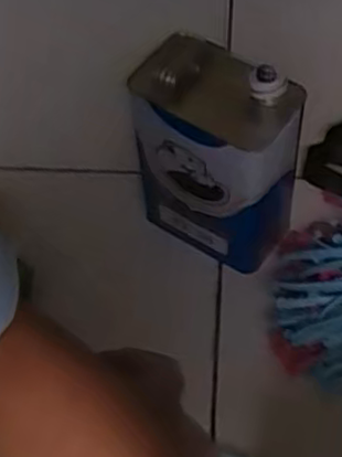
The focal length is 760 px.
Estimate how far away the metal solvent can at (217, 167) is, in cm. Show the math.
Edge pixels: (216, 43), (217, 260)
True size ~ 24.5 cm
Size in the image = sqrt((217 - 216)**2 + (260 - 43)**2) = 217 px
Depth = focal length * true size / size in the image = 760 * 24.5 / 217 = 85.8 cm
